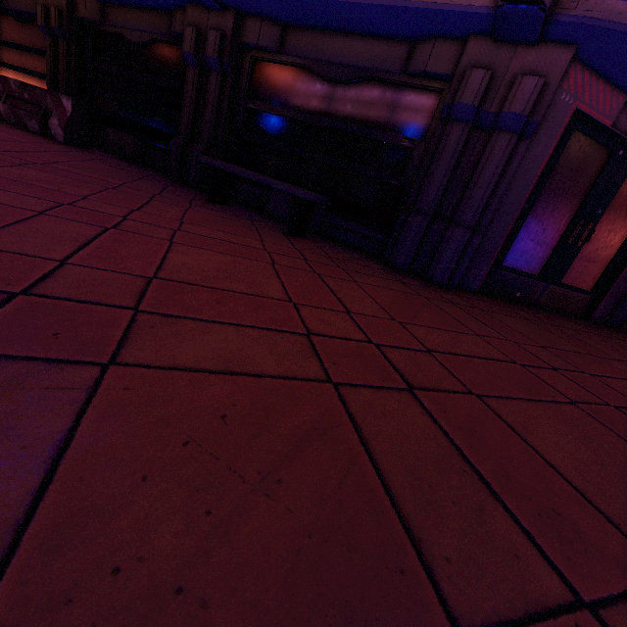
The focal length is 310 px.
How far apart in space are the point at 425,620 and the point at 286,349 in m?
1.09

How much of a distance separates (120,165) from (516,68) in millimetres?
6571

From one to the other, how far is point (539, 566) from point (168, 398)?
1222 mm

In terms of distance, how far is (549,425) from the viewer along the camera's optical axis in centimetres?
168

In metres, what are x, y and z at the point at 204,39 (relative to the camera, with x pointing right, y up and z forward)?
(-1.94, 4.87, 5.57)

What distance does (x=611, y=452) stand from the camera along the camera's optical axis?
162 cm

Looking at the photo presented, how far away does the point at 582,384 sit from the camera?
8.07ft

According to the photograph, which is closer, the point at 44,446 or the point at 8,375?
the point at 44,446

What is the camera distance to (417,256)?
4.64 m

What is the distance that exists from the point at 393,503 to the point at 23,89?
985cm

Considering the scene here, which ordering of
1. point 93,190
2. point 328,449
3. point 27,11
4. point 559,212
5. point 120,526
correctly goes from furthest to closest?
point 27,11
point 559,212
point 93,190
point 328,449
point 120,526

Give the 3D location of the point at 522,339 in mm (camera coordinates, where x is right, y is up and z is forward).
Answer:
(2116, -263, 3172)

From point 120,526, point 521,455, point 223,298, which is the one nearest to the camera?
point 120,526

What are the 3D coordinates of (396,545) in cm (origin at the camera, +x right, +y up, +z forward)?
(22, -61, 83)

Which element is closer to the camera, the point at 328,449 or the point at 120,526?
the point at 120,526

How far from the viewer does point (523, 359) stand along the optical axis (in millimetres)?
2598

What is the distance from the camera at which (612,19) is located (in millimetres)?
3018

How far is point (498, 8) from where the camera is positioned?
3.21 m

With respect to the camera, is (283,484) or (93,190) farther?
(93,190)

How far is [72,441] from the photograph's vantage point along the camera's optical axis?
32.2 inches

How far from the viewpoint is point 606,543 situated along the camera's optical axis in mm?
1051

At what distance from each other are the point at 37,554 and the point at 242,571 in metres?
0.39

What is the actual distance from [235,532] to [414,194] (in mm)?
4818
